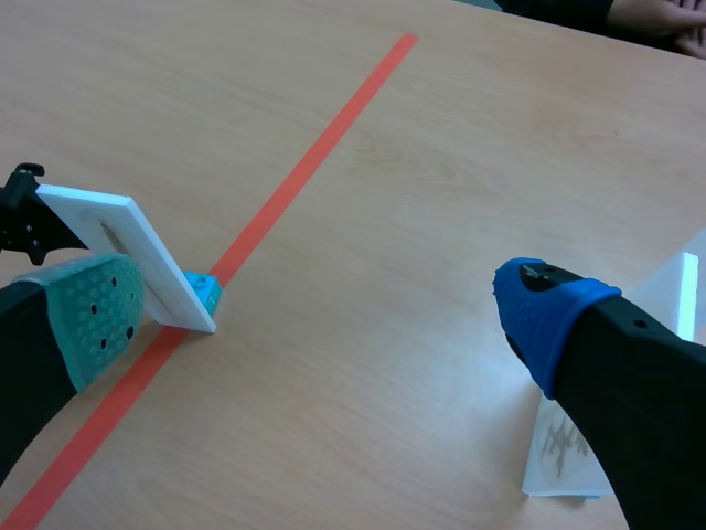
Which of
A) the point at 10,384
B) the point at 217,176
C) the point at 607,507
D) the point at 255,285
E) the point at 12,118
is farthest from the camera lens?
the point at 12,118

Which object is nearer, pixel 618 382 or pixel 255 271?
pixel 618 382

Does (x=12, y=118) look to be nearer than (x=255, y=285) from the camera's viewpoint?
No

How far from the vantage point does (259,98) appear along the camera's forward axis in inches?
18.69

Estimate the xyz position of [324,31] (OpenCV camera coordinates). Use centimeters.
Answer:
(-4.4, -29.2, 54.1)

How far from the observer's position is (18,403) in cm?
7.6

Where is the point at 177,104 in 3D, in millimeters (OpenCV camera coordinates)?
(-202, -175, 472)

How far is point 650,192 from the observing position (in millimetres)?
400

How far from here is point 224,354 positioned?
0.32 metres

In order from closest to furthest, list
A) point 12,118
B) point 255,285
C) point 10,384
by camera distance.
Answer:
point 10,384 → point 255,285 → point 12,118

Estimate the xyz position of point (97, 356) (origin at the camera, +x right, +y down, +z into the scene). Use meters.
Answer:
(-0.058, 0.021, 0.094)

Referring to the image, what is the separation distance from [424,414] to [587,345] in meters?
0.23

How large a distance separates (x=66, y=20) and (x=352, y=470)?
661 millimetres

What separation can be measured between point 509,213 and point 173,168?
323 millimetres

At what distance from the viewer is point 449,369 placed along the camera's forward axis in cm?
31.7

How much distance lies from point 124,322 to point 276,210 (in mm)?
300

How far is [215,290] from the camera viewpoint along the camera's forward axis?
1.107ft

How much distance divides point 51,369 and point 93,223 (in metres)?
0.17

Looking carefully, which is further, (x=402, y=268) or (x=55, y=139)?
(x=55, y=139)

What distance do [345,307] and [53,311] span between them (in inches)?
10.50

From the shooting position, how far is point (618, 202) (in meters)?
0.39

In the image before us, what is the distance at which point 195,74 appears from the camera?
49.9 cm

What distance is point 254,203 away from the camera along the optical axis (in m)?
0.40
